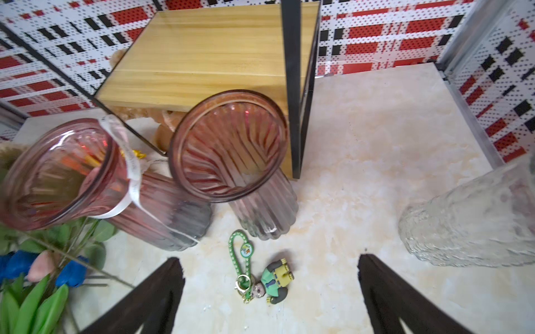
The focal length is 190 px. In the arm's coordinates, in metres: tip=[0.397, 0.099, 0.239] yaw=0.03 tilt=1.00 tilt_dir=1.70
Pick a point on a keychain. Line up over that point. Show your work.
Keychain: at (273, 282)
Where the gripper would land: (291, 278)
Offset right in the picture ≈ -0.027 m
Offset up in the picture ≈ -0.004 m
Picture right, in the arm's axes = (cos(yaw), sin(yaw)) = (cos(0.03), sin(0.03)) = (1.000, 0.030)
Picture up, in the arm's axes = (-sin(yaw), cos(yaw)) = (-0.030, 1.000)
Move = offset right · picture right + offset up · picture up = -0.027 · (1.000, 0.030) + (-0.004) · (-0.030, 1.000) = (-0.027, -0.005) m
Goal = tip + move = (0.397, 0.099) + (-0.027, -0.005) = (0.370, 0.094) m
Length of the move = √((-0.027)² + (-0.005)²) = 0.027 m
Lined up before the move (within 0.02 m)? 0.027 ≥ 0.02, so no
